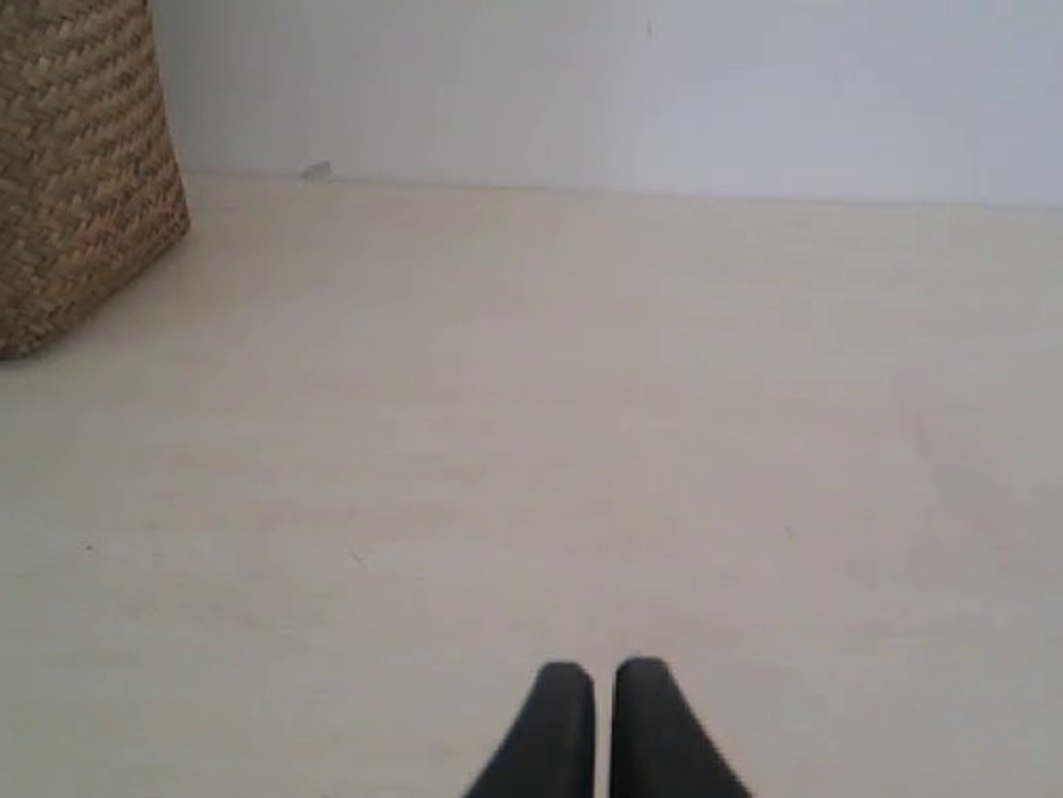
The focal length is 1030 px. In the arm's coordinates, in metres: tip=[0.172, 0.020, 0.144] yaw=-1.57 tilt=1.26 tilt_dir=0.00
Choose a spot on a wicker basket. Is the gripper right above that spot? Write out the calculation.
Wicker basket: pixel (61, 176)
Spot straight below the gripper: below the picture
Gap right in the picture ≈ -0.236 m
Gap up in the picture ≈ 0.361 m
Picture right, in the arm's axes = (cos(yaw), sin(yaw)) = (cos(-1.57), sin(-1.57)) = (0.001, -1.000)
Picture up, in the arm's axes = (-sin(yaw), cos(yaw)) = (1.000, 0.001)
Move = gap right × picture right + gap up × picture up = -0.236 × (0.001, -1.000) + 0.361 × (1.000, 0.001) = (0.361, 0.236) m
New position = tip + move = (0.172, 0.020) + (0.361, 0.236) = (0.533, 0.256) m
Distance to move = √(0.361² + 0.236²) = 0.431 m
Lined up (within 0.02 m)? 0.431 ≥ 0.02, so no
